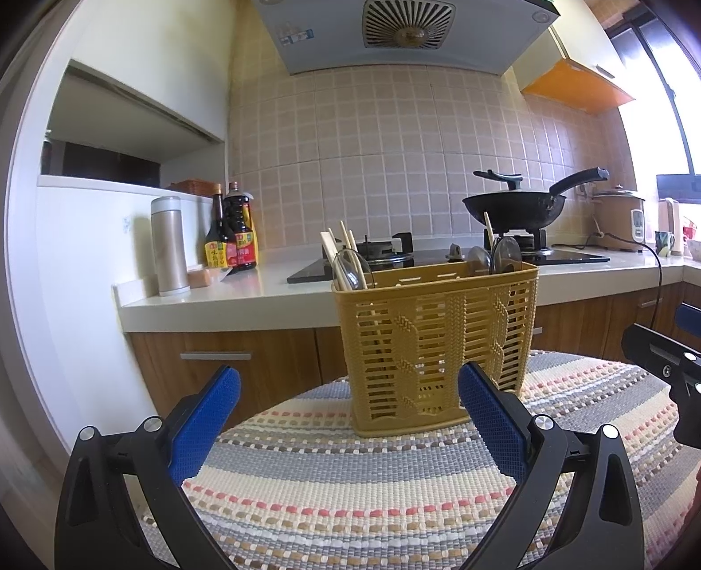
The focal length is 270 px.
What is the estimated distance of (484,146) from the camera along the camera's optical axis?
85.6 centimetres

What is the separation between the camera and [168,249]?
1.496 ft

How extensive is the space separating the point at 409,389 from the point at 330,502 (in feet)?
0.385

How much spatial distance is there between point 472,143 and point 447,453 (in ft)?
3.362

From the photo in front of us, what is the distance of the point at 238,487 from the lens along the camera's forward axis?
171 millimetres

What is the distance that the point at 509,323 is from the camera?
8.27 inches

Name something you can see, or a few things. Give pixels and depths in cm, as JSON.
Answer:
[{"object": "striped woven mat", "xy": [350, 494], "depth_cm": 16.6}]

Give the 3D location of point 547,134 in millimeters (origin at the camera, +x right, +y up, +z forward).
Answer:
(853, 660, 819)

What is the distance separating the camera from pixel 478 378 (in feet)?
0.305

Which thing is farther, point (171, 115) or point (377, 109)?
point (377, 109)

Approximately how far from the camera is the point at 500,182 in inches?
34.46

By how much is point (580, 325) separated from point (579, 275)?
0.364 ft

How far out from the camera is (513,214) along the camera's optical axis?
0.568 meters

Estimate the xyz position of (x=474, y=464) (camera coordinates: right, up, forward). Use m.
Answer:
(0.103, -0.147, 0.173)

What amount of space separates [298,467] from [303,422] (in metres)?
0.065

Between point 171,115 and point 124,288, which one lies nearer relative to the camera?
point 124,288

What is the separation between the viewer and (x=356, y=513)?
0.479 feet

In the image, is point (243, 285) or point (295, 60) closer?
point (243, 285)
